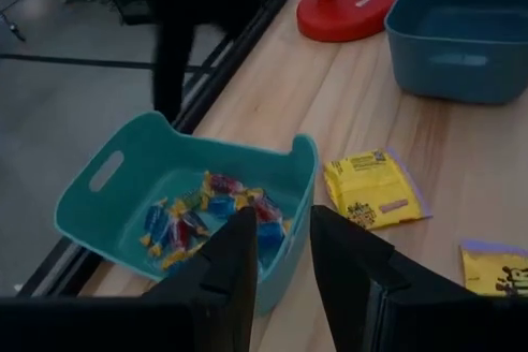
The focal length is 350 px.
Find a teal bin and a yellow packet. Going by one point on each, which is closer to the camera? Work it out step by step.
Teal bin: pixel (472, 19), depth ≈ 42.6 cm
Yellow packet: pixel (375, 194), depth ≈ 30.0 cm
Compare the depths: 30.0 < 42.6
Answer: yellow packet
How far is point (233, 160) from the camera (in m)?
0.336
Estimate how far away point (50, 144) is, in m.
2.029
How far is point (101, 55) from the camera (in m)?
2.622
